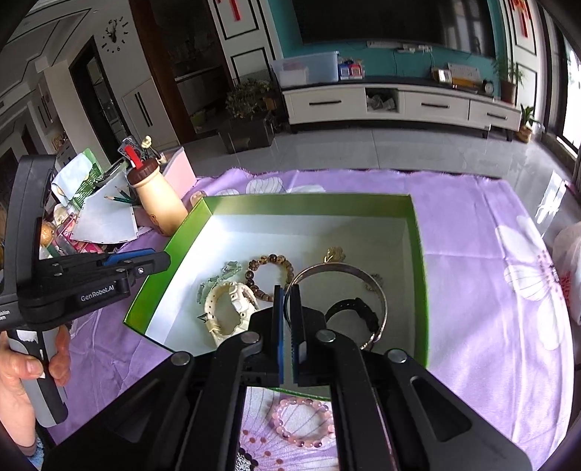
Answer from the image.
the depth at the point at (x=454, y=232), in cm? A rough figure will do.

Approx. 26 centimeters

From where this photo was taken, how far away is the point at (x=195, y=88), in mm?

Approx. 2481 millimeters

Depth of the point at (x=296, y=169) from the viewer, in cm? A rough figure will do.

Approx. 133 centimeters

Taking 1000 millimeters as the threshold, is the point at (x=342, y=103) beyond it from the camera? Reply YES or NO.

YES

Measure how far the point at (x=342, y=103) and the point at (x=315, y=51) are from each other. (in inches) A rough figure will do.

Approx. 21 inches

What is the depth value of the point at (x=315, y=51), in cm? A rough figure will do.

Approx. 138 centimeters

